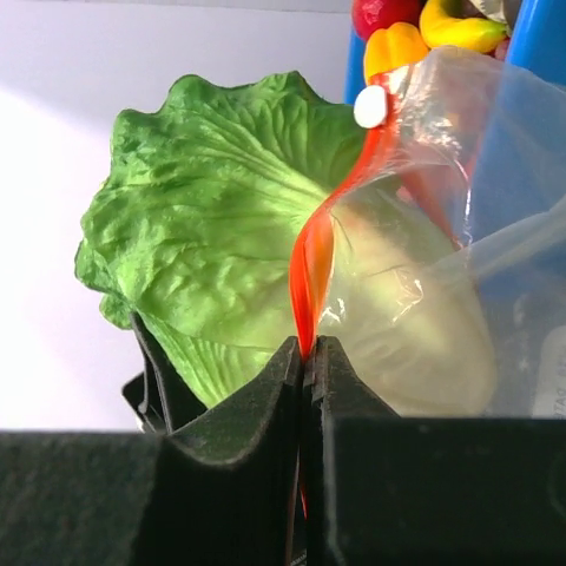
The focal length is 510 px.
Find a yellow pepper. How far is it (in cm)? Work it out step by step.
Position in the image: (395, 46)
Edges: (364, 60), (420, 35)
Apparent span = sqrt((420 - 364)^2 + (60 - 35)^2) = 61 px
Actual span: about 5.9 cm
Distance from the camera = focal length * actual span / apparent span = 510 * 5.9 / 61 = 49.3 cm
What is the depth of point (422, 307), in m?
0.176
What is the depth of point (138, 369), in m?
0.711
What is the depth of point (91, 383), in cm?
69.9
